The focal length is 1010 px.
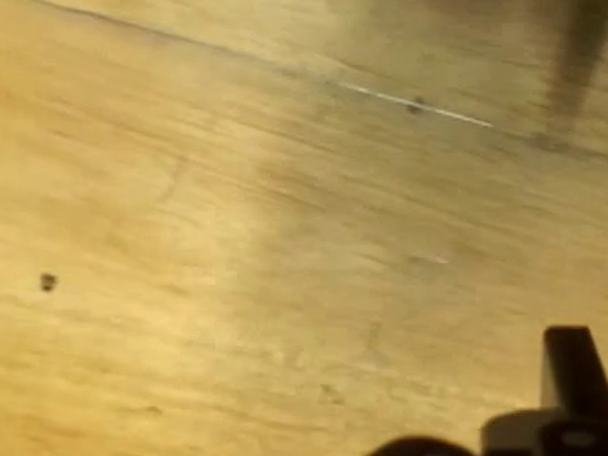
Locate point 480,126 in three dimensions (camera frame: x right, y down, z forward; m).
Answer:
(0.043, -0.025, 0.243)

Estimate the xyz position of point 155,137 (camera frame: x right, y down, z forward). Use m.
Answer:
(-0.036, -0.023, 0.261)

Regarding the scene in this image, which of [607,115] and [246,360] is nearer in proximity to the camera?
[607,115]

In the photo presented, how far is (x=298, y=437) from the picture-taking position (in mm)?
290

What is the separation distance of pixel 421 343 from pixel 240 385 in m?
0.05

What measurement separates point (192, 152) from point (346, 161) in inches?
1.54

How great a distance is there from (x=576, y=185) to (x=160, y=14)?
0.355ft

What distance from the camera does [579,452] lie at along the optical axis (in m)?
0.12

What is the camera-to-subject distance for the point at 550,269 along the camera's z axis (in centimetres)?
25.5

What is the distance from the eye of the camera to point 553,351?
155mm

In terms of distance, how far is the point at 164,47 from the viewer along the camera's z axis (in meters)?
0.25

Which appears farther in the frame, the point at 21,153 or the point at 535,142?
the point at 21,153

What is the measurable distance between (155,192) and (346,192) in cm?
5.0

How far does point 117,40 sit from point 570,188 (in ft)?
0.38

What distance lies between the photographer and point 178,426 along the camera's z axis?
295 mm

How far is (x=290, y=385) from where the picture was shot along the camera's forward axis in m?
0.28

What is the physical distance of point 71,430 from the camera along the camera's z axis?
0.30 metres

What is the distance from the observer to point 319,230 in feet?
0.86

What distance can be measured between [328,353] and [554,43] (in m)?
0.10

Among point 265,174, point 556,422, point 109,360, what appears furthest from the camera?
point 109,360

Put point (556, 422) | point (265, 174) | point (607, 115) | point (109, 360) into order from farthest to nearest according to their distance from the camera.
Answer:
point (109, 360), point (265, 174), point (607, 115), point (556, 422)

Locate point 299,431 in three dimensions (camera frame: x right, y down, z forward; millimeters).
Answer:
(-1, 58, 289)

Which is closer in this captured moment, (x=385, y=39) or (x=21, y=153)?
(x=385, y=39)
